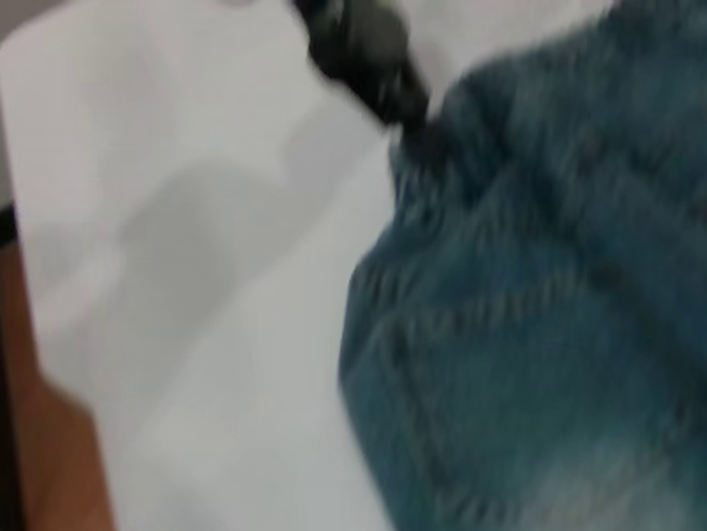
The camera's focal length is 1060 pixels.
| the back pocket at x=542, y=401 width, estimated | 120 mm |
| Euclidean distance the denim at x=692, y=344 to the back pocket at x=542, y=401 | 67 mm |
